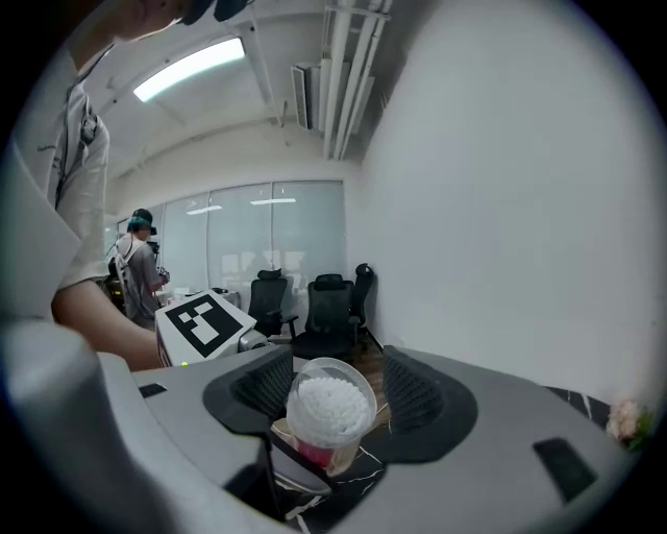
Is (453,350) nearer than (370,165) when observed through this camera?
Yes

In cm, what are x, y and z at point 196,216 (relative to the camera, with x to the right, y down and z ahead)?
(-259.4, -100.9, 229.7)

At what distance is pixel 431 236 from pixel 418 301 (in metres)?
0.509

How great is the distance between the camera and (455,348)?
726mm

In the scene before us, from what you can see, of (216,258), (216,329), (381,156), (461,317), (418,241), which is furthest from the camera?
(216,258)

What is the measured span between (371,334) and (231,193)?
3.342 m

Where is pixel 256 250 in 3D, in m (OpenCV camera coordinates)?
(-1.293, -0.325, 2.419)

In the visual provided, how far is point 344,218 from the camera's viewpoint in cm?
252.6

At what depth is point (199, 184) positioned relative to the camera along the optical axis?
2.258m

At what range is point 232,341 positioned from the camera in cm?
11.6

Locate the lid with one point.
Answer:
(331, 402)

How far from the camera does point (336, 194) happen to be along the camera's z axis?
2505 mm

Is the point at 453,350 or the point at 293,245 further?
the point at 293,245

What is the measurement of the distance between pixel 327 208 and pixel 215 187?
215.1 cm

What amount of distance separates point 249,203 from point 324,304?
210.2 centimetres

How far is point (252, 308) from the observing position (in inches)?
82.02

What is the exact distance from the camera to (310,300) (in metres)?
1.875

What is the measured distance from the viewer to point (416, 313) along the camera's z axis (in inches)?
46.07
